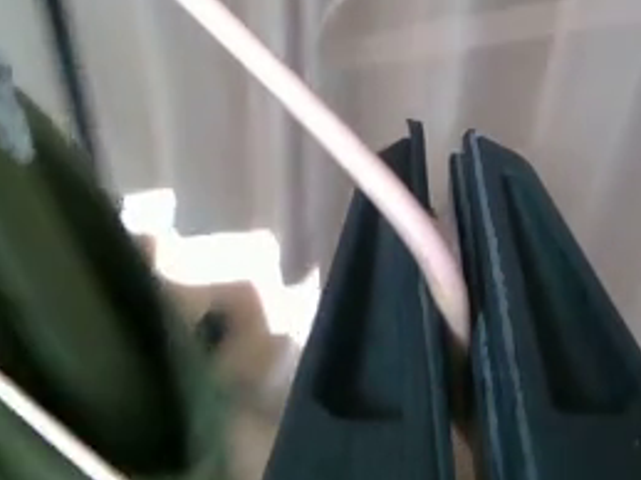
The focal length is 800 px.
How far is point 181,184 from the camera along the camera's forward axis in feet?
4.03

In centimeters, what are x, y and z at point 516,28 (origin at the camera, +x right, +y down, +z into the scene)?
(19.6, -21.1, 78.4)

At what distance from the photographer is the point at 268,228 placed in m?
1.22

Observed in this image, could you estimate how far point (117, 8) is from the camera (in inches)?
39.59

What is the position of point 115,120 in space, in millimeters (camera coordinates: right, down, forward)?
(-292, -174, 1178)

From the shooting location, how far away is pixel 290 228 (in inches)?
46.81

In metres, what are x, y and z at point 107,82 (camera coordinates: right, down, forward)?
(-0.289, -0.217, 1.124)

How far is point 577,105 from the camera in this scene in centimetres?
83.3

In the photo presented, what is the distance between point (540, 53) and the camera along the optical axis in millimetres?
797

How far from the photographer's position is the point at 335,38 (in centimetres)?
88.1

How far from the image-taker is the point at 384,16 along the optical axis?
84.1 cm

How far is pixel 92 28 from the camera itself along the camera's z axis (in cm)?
104.8
